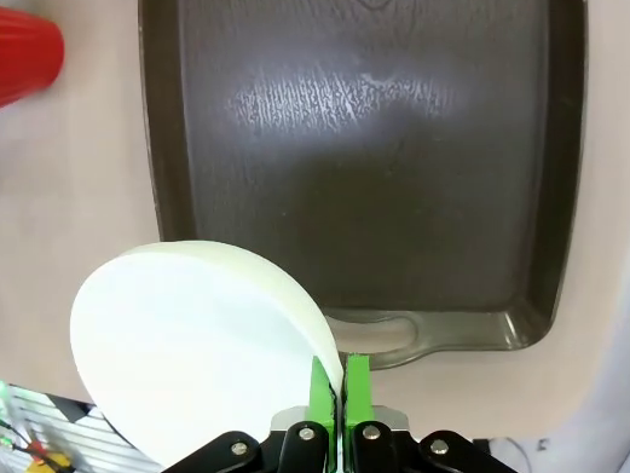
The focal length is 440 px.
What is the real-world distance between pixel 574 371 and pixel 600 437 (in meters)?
1.595

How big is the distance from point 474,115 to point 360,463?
0.244 metres

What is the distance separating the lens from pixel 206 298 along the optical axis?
0.152m

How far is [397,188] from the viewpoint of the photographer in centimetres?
29.5

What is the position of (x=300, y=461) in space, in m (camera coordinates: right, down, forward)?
(-0.004, 0.049, 0.088)

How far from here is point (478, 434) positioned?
365 mm

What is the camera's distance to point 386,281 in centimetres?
32.0

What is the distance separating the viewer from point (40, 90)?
0.308m

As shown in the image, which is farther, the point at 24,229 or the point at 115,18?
the point at 24,229

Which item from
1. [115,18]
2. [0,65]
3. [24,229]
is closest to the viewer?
[0,65]

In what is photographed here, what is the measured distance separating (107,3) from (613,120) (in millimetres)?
382

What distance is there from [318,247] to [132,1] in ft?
0.766

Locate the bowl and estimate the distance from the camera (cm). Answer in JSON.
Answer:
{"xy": [196, 345], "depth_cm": 16.5}

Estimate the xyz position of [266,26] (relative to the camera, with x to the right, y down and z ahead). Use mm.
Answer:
(-33, -139, 267)

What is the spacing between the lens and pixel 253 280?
0.416 ft

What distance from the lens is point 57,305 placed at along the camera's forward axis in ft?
1.252

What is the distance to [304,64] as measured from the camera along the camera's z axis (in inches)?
10.77

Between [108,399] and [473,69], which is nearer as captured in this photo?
[108,399]
